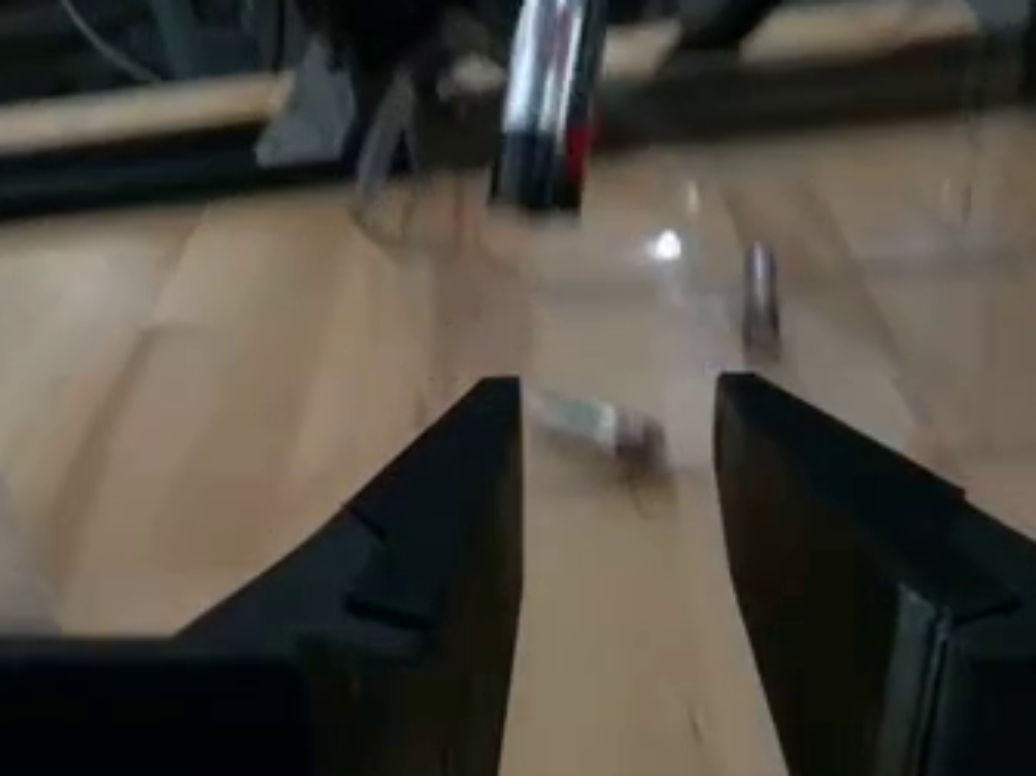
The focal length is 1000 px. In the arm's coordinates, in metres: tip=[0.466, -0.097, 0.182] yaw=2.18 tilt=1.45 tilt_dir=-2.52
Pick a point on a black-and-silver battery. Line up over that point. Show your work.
Black-and-silver battery: at (558, 29)
Where the gripper would land: below the image
Gap right in the image: about -0.001 m
Gap up in the image: about 0.052 m
Image right, in the arm's axes = (cos(yaw), sin(yaw)) = (cos(2.18), sin(2.18)) = (-0.572, 0.820)
Image up, in the arm's axes = (-sin(yaw), cos(yaw)) = (-0.820, -0.572)
Move = gap right * image right + gap up * image up = -0.001 * (-0.572, 0.820) + 0.052 * (-0.820, -0.572) = (-0.042, -0.031) m
Target = tip + move = (0.466, -0.097) + (-0.042, -0.031) = (0.424, -0.128) m
Length of the move = sqrt((-0.042)^2 + (-0.031)^2) = 0.052 m
Lined up already (within 0.02 m)? 0.052 >= 0.02, so no
